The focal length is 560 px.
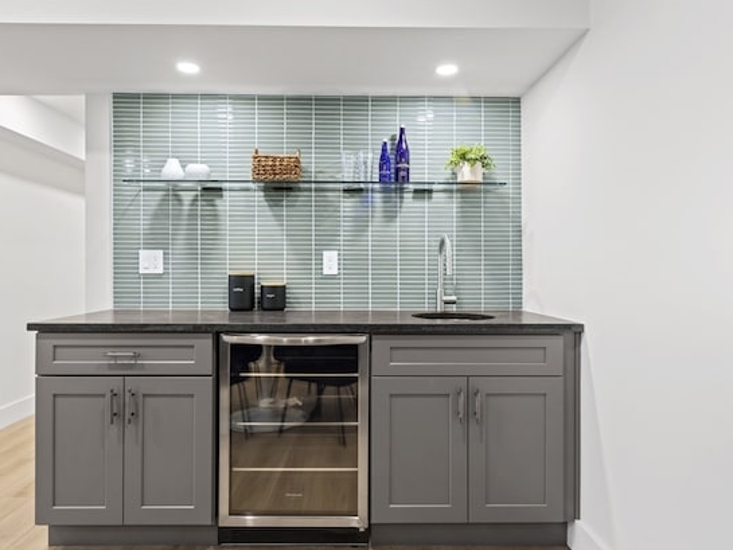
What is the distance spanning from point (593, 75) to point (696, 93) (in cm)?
67

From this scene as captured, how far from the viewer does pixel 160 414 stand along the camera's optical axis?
223 cm

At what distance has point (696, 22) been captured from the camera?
1548mm

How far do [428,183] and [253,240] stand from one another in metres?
0.96

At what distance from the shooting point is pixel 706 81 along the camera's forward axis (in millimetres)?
1505

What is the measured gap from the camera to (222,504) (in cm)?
227

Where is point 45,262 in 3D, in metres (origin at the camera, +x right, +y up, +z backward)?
(-2.68, 0.10, -4.61)

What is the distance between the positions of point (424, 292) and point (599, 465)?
1.20m

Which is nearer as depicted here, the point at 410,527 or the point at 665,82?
the point at 665,82

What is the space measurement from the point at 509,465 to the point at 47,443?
1.86 metres

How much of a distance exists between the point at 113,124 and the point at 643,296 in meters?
2.62

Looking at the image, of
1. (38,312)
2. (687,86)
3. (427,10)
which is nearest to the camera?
(687,86)

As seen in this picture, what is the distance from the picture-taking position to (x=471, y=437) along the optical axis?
2.27 metres

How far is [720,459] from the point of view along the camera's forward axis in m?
1.44

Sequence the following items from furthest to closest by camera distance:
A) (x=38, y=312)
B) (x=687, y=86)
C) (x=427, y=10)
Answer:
(x=38, y=312)
(x=427, y=10)
(x=687, y=86)

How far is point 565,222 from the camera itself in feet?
7.97

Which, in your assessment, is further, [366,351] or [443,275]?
[443,275]

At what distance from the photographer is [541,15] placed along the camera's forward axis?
7.15 ft

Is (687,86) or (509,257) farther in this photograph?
(509,257)

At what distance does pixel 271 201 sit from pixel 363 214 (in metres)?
0.49

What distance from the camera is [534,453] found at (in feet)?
7.48

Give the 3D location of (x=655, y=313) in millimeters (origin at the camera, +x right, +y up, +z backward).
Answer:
(898, -121, -1748)

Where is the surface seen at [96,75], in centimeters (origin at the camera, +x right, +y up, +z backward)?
(-128, 94, -263)
